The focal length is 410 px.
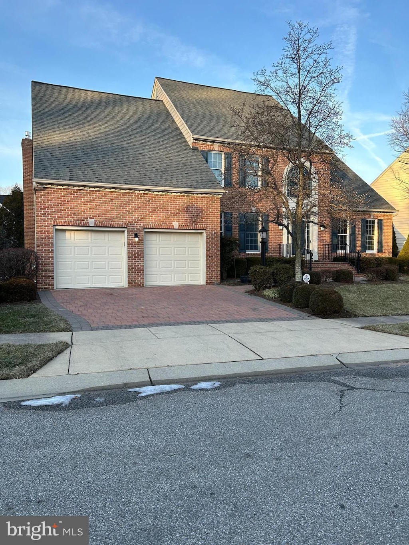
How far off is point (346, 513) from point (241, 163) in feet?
46.8

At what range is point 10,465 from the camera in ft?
11.0

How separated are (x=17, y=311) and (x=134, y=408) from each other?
6.88 meters

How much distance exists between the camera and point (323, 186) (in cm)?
1401

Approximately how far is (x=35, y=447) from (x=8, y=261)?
1062 centimetres

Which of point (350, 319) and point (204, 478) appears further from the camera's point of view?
point (350, 319)

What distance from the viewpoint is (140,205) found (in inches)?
626

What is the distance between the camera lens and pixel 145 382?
5613mm

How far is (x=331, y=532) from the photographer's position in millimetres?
2545

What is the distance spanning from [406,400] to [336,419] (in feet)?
4.02

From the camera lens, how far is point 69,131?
17.2 m

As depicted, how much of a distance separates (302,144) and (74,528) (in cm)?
1412

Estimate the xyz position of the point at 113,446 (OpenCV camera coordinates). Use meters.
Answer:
(-0.83, 1.58, 3.71)

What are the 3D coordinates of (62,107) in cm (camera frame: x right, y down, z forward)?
(-659, -765, 1894)

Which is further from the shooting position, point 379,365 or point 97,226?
point 97,226

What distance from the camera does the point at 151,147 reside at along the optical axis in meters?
18.2

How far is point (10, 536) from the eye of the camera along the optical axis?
2488 mm

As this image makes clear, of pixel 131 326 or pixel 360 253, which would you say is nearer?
pixel 131 326

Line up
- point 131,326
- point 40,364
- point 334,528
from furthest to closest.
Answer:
point 131,326, point 40,364, point 334,528

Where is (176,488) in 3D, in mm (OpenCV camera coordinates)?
(-205, 1596, 3029)

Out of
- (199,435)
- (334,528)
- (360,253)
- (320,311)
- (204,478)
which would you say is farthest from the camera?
(360,253)

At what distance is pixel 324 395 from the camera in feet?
16.9

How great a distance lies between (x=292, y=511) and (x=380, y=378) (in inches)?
147
